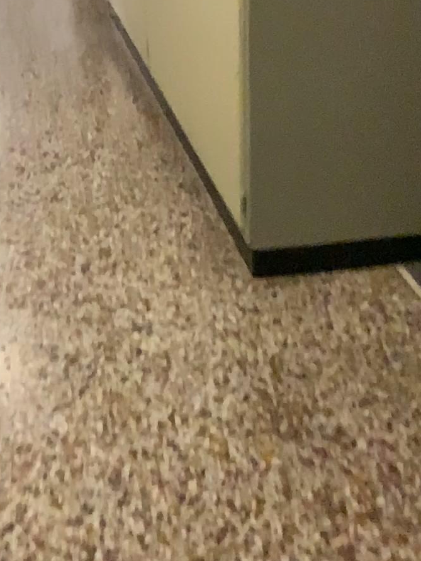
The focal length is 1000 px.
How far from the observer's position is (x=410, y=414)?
6.95 feet

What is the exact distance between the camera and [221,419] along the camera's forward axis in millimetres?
2121

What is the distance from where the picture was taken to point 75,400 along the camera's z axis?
7.20 ft

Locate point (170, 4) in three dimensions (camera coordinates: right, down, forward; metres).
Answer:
(-0.12, -0.82, 2.94)

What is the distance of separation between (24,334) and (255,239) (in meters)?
0.63

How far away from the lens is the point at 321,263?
2.62 metres

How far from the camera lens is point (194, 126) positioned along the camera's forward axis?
9.54 ft

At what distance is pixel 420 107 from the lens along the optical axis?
2.44 m

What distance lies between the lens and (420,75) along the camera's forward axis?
7.87 feet

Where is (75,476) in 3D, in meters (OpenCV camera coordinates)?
(-0.27, 0.39, 1.99)

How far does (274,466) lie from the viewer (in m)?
1.99

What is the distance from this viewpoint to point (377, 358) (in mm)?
2296

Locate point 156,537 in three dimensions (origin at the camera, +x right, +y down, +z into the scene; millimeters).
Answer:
(-101, 473, 1835)
